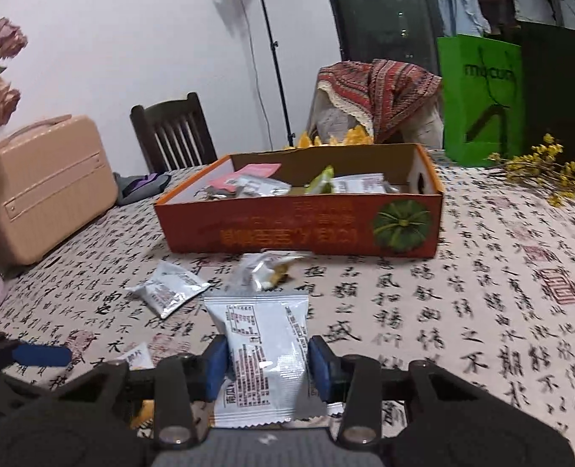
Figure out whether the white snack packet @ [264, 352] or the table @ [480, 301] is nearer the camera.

The white snack packet

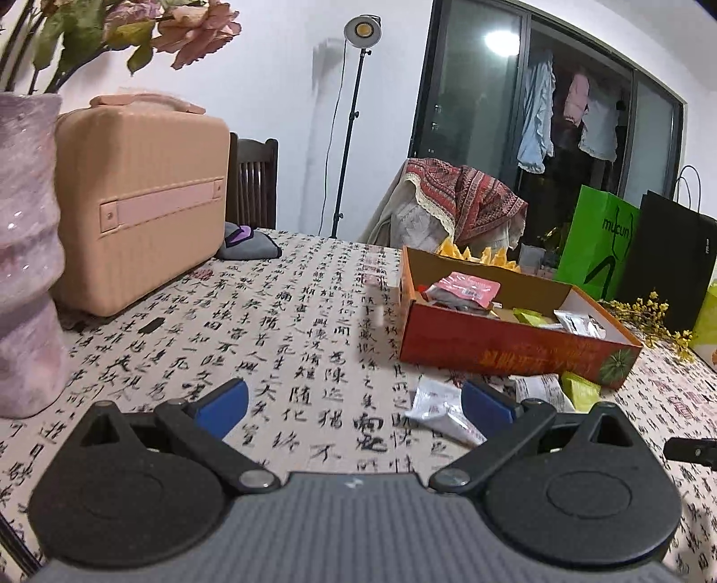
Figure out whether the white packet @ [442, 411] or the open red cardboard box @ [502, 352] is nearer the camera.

The white packet

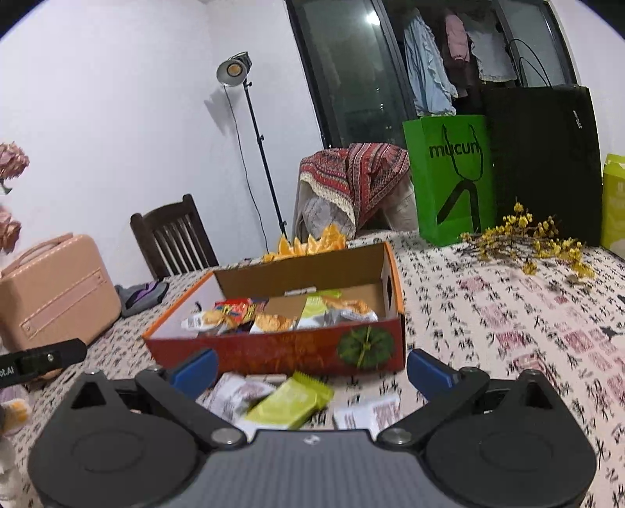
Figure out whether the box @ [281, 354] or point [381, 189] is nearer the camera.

The box @ [281, 354]

